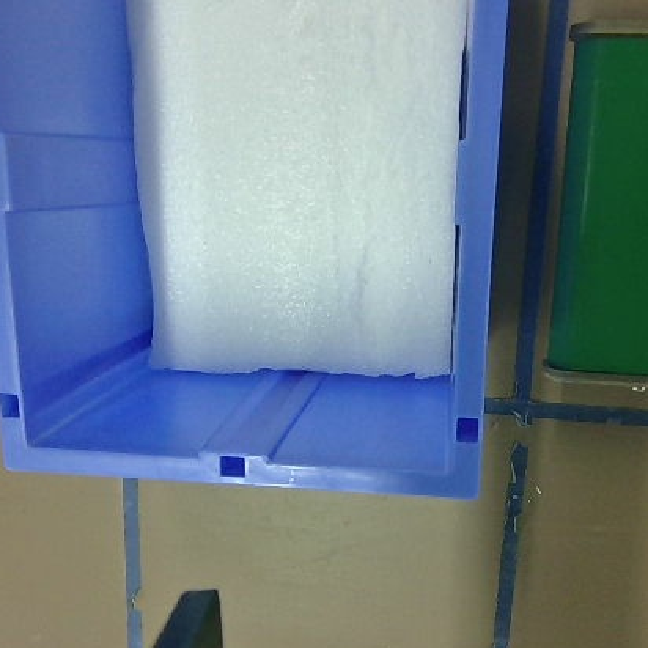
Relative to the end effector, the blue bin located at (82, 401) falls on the left.
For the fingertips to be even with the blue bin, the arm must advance 0.190 m.
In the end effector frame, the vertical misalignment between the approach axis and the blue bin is 0.008 m up.
